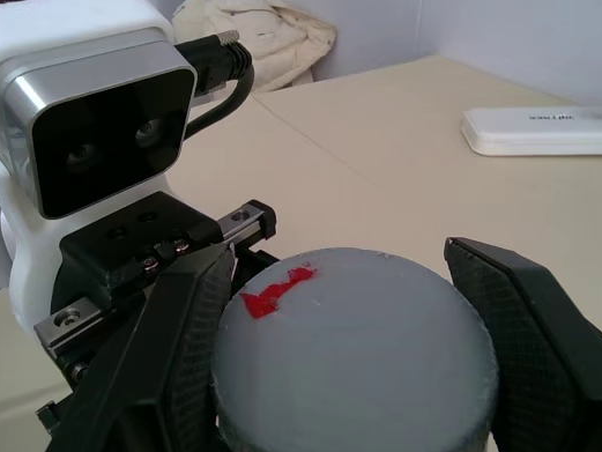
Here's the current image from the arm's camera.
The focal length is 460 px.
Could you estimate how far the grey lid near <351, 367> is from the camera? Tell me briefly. Roughly 7.3 cm.
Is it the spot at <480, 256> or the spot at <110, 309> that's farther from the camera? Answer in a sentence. The spot at <110, 309> is deeper.
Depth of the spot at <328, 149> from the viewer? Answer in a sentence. The depth is 56.2 cm.
